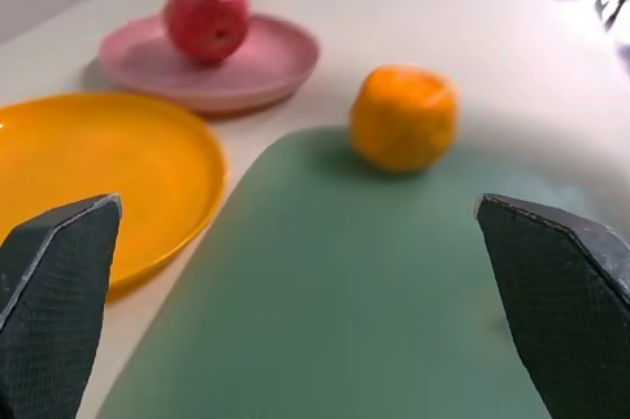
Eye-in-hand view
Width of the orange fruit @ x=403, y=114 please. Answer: 6.8 centimetres.
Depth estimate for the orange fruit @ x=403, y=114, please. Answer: 31.8 centimetres.
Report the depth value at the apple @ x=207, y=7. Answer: 43.5 centimetres.
